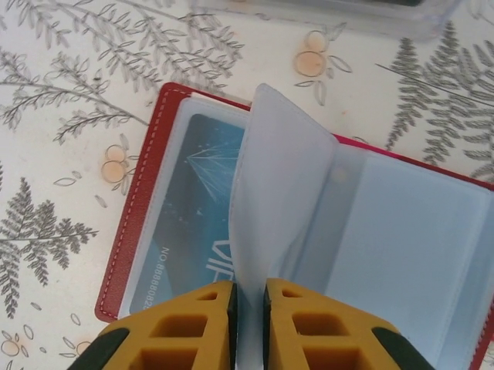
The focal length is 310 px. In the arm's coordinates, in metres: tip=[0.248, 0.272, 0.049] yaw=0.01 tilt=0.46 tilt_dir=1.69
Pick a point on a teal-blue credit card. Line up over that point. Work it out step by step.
Teal-blue credit card: pixel (193, 209)
Going straight down, the gripper lands at: (249, 294)
Gap right in the picture ≈ -0.024 m
Gap up in the picture ≈ 0.024 m
Picture right, in the arm's axes = (cos(yaw), sin(yaw)) = (cos(0.01), sin(0.01)) = (1.000, 0.010)
Picture up, in the arm's axes = (-sin(yaw), cos(yaw)) = (-0.010, 1.000)
Move = gap right × picture right + gap up × picture up = -0.024 × (1.000, 0.010) + 0.024 × (-0.010, 1.000) = (-0.024, 0.024) m
Target = tip + move = (0.248, 0.272) + (-0.024, 0.024) = (0.224, 0.296) m
Distance to move = √((-0.024)² + 0.024²) = 0.034 m
Lined up already (within 0.02 m)? 0.034 ≥ 0.02, so no
